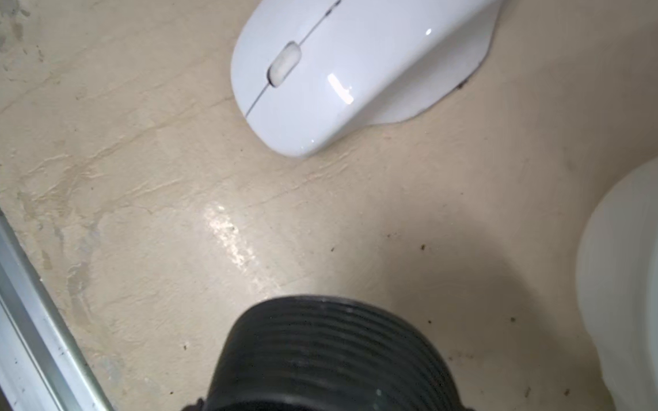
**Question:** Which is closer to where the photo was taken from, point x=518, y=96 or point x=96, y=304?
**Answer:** point x=518, y=96

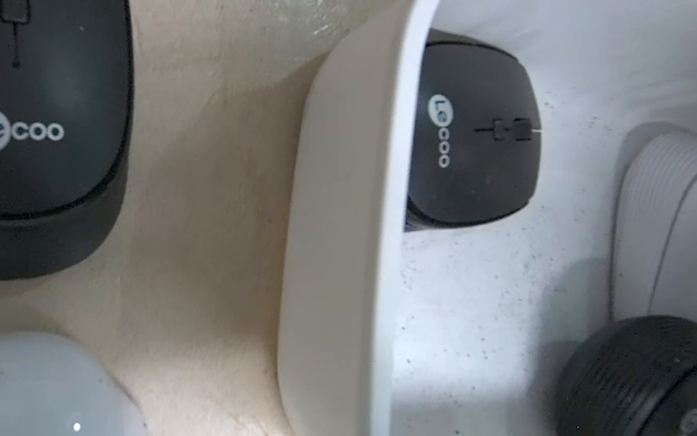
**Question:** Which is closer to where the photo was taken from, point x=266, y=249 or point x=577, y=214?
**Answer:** point x=266, y=249

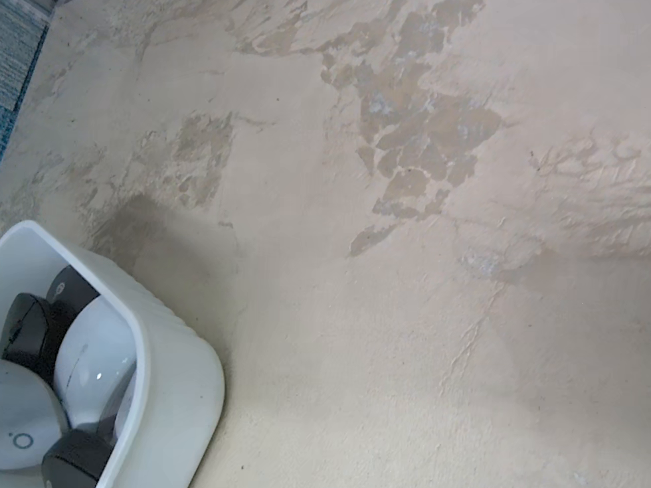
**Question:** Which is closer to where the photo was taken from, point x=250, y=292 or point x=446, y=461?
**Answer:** point x=446, y=461

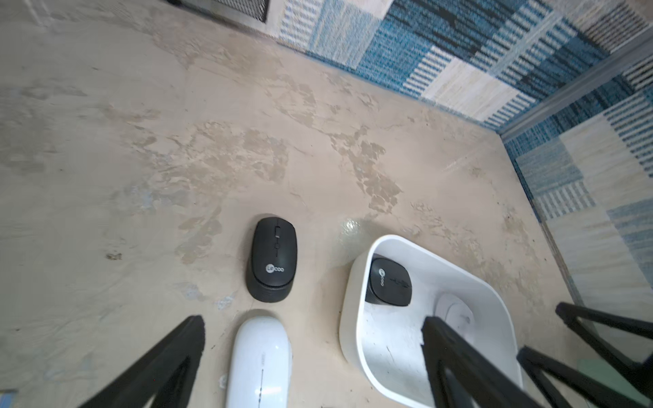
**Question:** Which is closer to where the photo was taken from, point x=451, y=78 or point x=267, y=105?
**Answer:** point x=267, y=105

